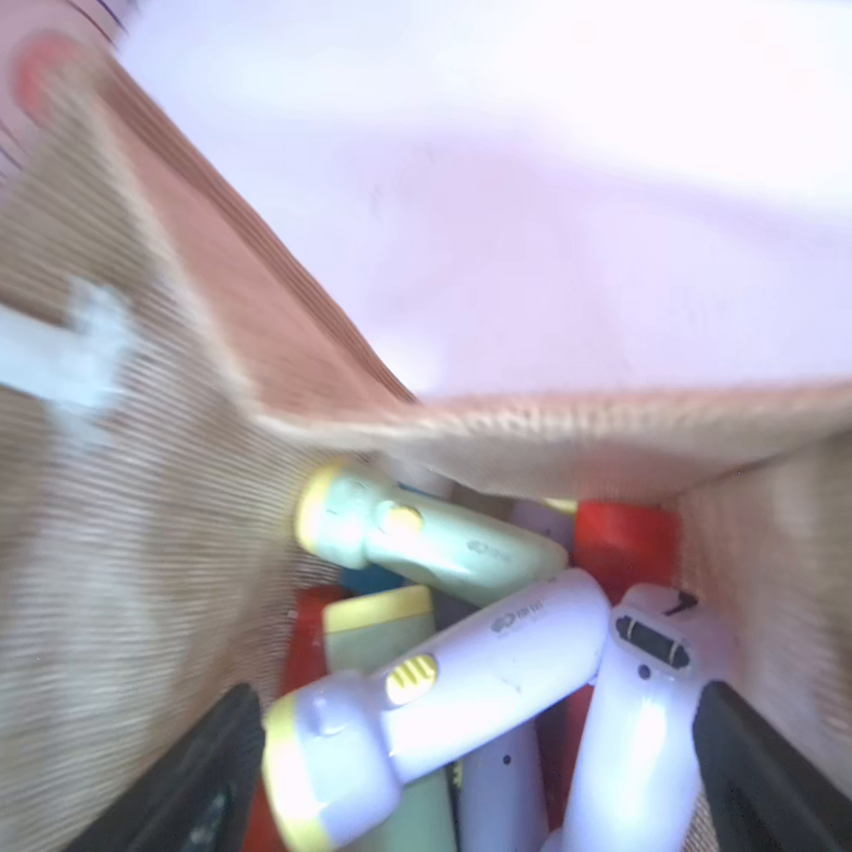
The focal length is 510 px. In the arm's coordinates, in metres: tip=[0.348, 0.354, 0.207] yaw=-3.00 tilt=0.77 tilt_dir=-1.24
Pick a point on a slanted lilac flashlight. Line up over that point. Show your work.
Slanted lilac flashlight: pixel (483, 678)
Going straight down, the gripper lands at: (529, 654)
Gap right in the image ≈ -0.015 m
Gap up in the image ≈ -0.007 m
Image right, in the arm's axes = (cos(yaw), sin(yaw)) = (cos(-3.00), sin(-3.00)) = (-0.990, -0.141)
Image up, in the arm's axes = (-sin(yaw), cos(yaw)) = (0.141, -0.990)
Move = gap right × image right + gap up × image up = -0.015 × (-0.990, -0.141) + (-0.007) × (0.141, -0.990) = (0.014, 0.009) m
New position = tip + move = (0.348, 0.354) + (0.014, 0.009) = (0.362, 0.363) m
Distance to move = √(0.014² + 0.009²) = 0.017 m
Lined up already (within 0.02 m)? 0.017 < 0.02, so yes
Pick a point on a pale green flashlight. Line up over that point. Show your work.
Pale green flashlight: pixel (443, 544)
Going straight down, the gripper lands at: (529, 654)
Gap right in the image ≈ -0.039 m
Gap up in the image ≈ 0.037 m
Image right, in the arm's axes = (cos(yaw), sin(yaw)) = (cos(-3.00), sin(-3.00)) = (-0.990, -0.141)
Image up, in the arm's axes = (-sin(yaw), cos(yaw)) = (0.141, -0.990)
Move = gap right × image right + gap up × image up = -0.039 × (-0.990, -0.141) + 0.037 × (0.141, -0.990) = (0.044, -0.031) m
New position = tip + move = (0.348, 0.354) + (0.044, -0.031) = (0.392, 0.323) m
Distance to move = √(0.044² + (-0.031)²) = 0.054 m
Lined up already (within 0.02 m)? 0.054 ≥ 0.02, so no
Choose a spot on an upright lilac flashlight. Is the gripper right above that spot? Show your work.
Upright lilac flashlight: pixel (639, 725)
Going straight down, the gripper lands at: (529, 654)
Gap right in the image ≈ 0.034 m
Gap up in the image ≈ -0.015 m
Image right, in the arm's axes = (cos(yaw), sin(yaw)) = (cos(-3.00), sin(-3.00)) = (-0.990, -0.141)
Image up, in the arm's axes = (-sin(yaw), cos(yaw)) = (0.141, -0.990)
Move = gap right × image right + gap up × image up = 0.034 × (-0.990, -0.141) + (-0.015) × (0.141, -0.990) = (-0.036, 0.010) m
New position = tip + move = (0.348, 0.354) + (-0.036, 0.010) = (0.312, 0.364) m
Distance to move = √((-0.036)² + 0.010²) = 0.037 m
Lined up (within 0.02 m)? 0.037 ≥ 0.02, so no
